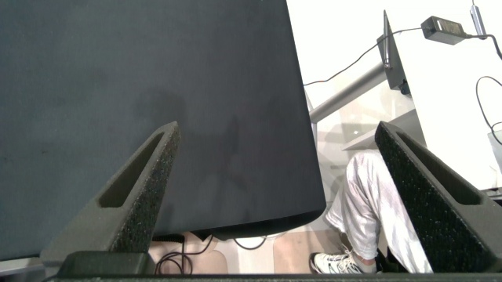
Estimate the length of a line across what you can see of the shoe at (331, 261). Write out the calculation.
Actual size: about 18.2 cm
Edges: (310, 261), (354, 261)
Size in pixels = 354 - 310 = 44 px
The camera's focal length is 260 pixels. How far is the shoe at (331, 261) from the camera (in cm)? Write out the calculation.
Depth = focal length * actual size / size in pixels = 260 * 18.2 / 44 = 107.5 cm
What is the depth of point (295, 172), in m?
0.395
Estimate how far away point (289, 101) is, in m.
0.426
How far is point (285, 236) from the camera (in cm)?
107.8
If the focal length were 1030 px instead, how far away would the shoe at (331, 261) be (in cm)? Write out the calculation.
Depth = focal length * actual size / size in pixels = 1030 * 18.2 / 44 = 426.0 cm
